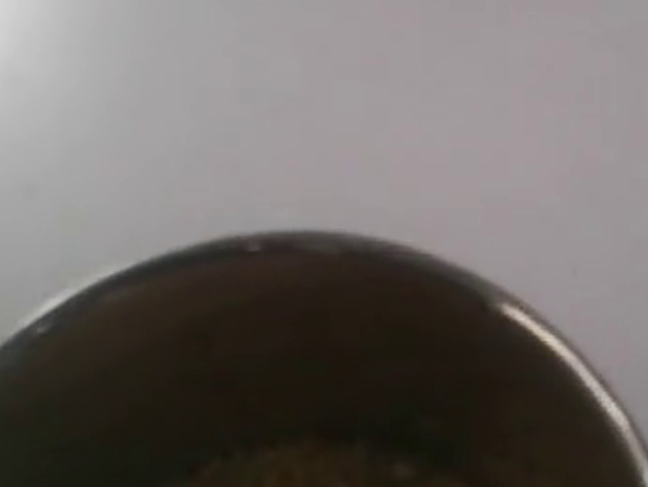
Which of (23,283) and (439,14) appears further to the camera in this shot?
(439,14)

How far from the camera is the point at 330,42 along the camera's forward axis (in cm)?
24.1

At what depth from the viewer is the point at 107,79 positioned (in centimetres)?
24.1

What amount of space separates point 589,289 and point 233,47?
115mm

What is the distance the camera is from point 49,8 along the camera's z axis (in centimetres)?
26.3

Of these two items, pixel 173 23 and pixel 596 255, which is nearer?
pixel 596 255

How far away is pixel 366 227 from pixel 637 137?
66 mm

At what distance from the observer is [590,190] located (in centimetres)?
19.9

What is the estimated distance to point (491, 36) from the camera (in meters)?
0.236

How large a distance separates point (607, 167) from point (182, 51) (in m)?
0.114

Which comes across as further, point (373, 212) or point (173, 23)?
point (173, 23)

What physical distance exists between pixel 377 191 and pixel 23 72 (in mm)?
105

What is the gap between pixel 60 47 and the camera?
9.87 inches

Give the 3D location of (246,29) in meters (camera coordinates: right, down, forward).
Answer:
(-0.021, -0.058, 0.249)

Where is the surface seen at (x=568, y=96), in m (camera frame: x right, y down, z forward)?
(0.059, -0.035, 0.219)

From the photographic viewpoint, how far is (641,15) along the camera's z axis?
0.235 m

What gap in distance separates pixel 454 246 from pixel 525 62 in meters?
0.062

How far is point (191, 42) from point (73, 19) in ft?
0.122

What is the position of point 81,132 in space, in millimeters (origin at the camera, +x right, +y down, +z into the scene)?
(-59, -27, 228)

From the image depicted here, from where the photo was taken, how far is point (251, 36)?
0.246 m

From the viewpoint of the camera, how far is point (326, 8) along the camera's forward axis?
0.823 feet
